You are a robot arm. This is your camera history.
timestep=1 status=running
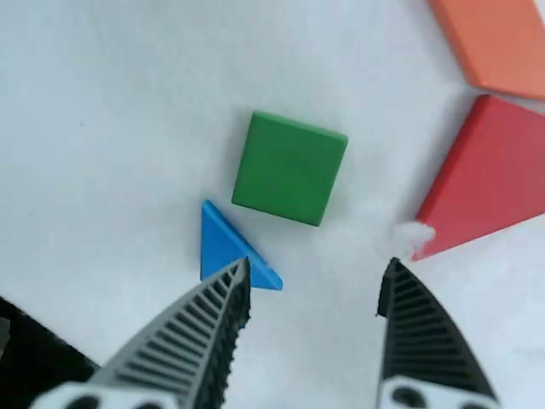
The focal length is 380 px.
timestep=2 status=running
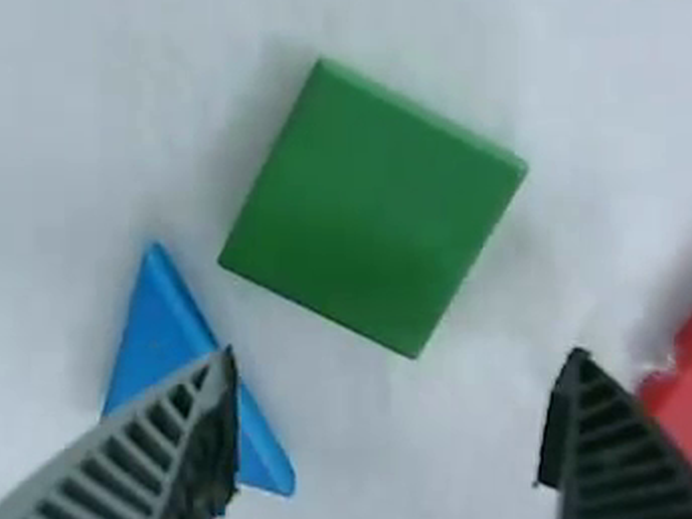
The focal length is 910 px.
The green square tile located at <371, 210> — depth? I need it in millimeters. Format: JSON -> {"estimate_mm": 138}
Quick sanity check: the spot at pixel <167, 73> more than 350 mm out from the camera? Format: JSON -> {"estimate": false}
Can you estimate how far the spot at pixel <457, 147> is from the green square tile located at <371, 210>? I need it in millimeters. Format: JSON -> {"estimate_mm": 16}
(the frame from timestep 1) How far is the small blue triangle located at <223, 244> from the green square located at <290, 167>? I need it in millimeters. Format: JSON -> {"estimate_mm": 42}
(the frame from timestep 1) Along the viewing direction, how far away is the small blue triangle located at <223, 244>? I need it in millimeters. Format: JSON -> {"estimate_mm": 153}
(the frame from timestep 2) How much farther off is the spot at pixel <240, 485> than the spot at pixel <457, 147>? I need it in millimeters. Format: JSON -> {"estimate_mm": 27}
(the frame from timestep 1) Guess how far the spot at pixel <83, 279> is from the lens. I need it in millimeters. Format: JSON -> {"estimate_mm": 171}
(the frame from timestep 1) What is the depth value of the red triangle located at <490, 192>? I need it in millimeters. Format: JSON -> {"estimate_mm": 139}
